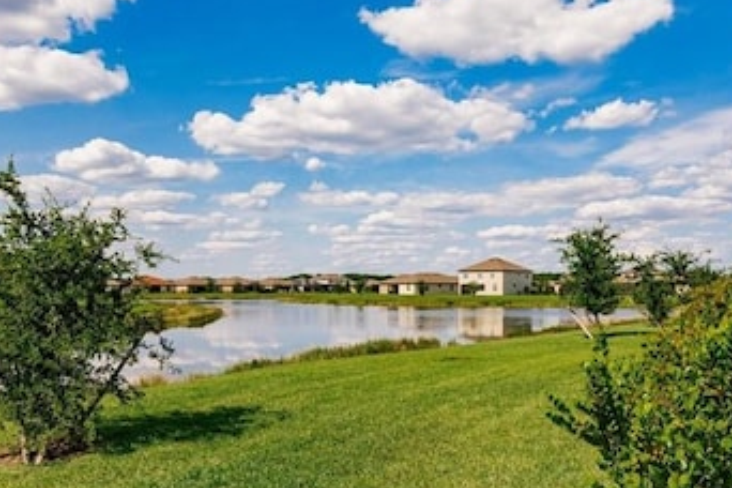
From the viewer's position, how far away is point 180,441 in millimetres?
9591

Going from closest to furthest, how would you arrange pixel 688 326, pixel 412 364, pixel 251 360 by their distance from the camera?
1. pixel 688 326
2. pixel 412 364
3. pixel 251 360

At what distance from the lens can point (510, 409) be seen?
11793 millimetres

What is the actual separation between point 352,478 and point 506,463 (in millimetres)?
1865

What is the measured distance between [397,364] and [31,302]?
1214cm

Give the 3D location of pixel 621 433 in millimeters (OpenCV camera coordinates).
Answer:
(1198, 891, 3278)

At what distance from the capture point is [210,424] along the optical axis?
10742 mm

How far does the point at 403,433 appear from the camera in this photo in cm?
1008

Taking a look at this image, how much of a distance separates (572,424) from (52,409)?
23.2ft

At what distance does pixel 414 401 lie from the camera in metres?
12.9

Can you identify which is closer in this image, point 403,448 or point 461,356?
point 403,448

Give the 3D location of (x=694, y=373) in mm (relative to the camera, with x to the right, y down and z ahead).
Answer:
(1711, 679, 3661)

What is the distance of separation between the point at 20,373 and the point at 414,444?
4.93m

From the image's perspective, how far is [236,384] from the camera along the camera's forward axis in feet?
51.6

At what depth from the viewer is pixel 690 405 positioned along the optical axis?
3.16m

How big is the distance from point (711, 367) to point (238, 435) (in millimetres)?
7563

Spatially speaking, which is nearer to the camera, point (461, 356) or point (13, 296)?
point (13, 296)

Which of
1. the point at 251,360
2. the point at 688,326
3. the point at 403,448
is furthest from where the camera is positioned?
the point at 251,360

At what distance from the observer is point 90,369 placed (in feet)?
29.4

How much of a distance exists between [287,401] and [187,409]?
1.81 meters

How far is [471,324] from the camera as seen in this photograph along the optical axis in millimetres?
49145

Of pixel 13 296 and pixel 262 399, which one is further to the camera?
pixel 262 399

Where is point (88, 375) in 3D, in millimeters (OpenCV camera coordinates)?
(-3440, 1656, 8943)
